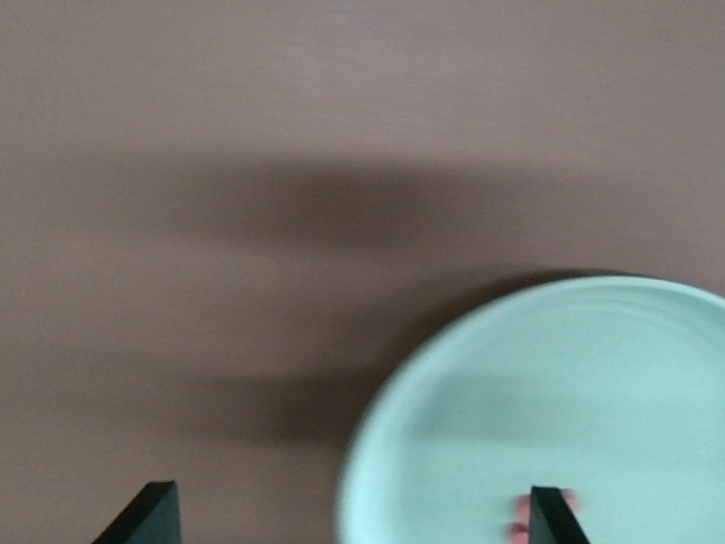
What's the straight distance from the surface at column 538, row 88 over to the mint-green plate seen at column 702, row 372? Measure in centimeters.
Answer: 13.1
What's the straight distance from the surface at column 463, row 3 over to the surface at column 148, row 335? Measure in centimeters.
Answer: 17.5
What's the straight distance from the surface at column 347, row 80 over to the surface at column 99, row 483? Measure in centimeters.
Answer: 19.7
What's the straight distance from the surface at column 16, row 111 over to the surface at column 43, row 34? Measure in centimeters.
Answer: 3.0
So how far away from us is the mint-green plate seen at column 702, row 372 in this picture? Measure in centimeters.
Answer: 23.0
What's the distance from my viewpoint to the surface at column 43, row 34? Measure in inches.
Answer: 8.6
